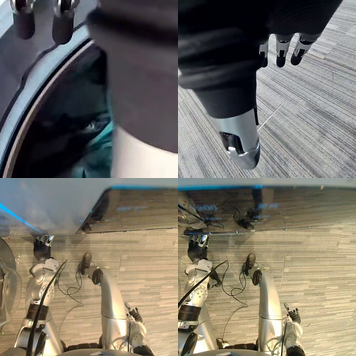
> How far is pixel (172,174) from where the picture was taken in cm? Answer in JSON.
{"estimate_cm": 7.5}
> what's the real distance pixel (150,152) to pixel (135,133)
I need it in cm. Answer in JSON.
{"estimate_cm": 0.7}
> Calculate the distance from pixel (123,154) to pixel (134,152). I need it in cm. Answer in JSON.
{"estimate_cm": 0.4}
